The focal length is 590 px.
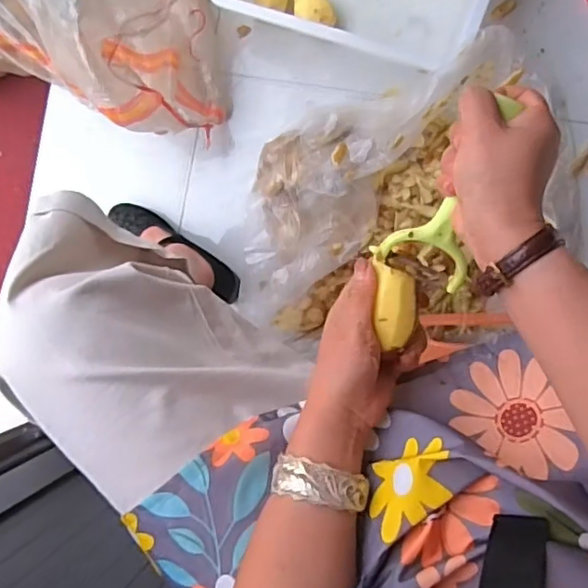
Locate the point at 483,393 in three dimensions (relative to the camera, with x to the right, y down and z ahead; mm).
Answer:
(149, 77, 467)

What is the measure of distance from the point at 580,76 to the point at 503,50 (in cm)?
14.1

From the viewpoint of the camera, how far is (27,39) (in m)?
0.82

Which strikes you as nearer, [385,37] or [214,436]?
[214,436]

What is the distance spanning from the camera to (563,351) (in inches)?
13.14

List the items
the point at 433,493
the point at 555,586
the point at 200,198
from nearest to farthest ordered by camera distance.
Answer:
the point at 555,586 → the point at 433,493 → the point at 200,198

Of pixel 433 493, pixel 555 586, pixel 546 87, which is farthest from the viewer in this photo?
pixel 546 87

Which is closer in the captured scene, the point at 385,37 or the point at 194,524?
the point at 194,524

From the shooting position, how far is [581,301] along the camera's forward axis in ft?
1.07

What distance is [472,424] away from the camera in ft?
1.52

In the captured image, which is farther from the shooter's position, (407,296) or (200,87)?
(200,87)

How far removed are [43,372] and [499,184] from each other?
0.34 meters

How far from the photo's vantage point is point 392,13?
0.80 metres

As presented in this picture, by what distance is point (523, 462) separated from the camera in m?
0.43

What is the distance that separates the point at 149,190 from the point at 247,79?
225mm

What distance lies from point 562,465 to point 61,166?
2.633 ft

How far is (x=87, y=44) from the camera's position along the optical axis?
695 mm

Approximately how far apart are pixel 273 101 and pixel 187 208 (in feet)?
0.67

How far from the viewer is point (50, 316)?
43.6 centimetres

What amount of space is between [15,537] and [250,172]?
540 millimetres

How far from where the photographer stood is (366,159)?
0.73m

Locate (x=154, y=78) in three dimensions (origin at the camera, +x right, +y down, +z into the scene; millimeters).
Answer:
(-200, -310, 831)

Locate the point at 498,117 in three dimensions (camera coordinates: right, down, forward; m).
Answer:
(0.125, -0.108, 0.351)
